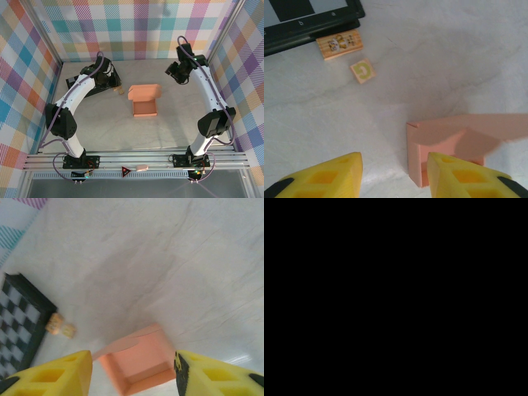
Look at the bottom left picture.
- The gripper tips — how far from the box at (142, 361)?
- 29.3cm away.
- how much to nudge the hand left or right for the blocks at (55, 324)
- That's 20.6cm left.
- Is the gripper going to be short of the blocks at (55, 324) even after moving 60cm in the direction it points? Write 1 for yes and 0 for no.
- 0
